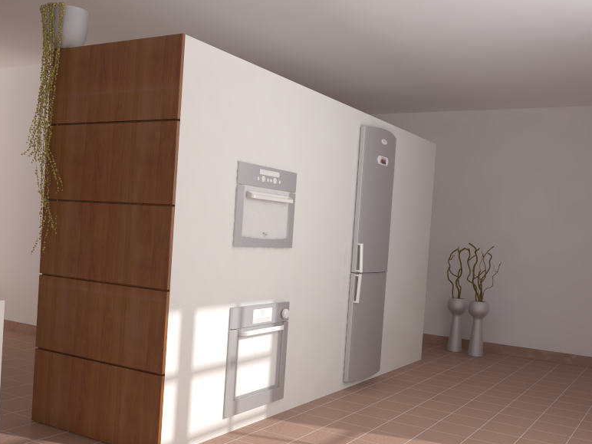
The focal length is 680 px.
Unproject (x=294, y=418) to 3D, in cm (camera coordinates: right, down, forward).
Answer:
(-1, 117, 402)

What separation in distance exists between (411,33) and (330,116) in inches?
32.3

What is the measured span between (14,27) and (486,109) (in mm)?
4593

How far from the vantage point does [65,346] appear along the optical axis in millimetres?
3477

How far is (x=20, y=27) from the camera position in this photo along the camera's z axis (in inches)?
199

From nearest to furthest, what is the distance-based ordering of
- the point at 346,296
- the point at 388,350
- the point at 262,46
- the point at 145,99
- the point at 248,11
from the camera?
the point at 145,99, the point at 248,11, the point at 346,296, the point at 262,46, the point at 388,350

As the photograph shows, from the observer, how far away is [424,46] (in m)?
4.97

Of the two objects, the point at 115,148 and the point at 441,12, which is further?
the point at 441,12

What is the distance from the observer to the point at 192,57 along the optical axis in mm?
3241

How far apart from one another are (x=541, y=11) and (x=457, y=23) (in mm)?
514

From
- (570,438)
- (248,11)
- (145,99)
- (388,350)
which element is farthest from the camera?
(388,350)

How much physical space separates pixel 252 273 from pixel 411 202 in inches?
97.6

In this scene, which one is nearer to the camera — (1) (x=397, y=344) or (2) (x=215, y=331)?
(2) (x=215, y=331)

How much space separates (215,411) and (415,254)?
300cm

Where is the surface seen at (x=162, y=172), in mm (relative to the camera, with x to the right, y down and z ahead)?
(-628, -231, 3195)

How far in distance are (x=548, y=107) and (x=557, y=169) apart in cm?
62

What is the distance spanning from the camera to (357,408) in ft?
14.4

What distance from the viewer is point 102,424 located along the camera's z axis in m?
3.33

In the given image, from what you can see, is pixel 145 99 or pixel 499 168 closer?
pixel 145 99

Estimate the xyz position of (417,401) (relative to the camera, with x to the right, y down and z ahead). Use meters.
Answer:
(0.84, 1.24, 4.68)

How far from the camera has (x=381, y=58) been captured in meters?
5.38

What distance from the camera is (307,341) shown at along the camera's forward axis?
14.4 feet

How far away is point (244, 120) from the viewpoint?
3.64 meters
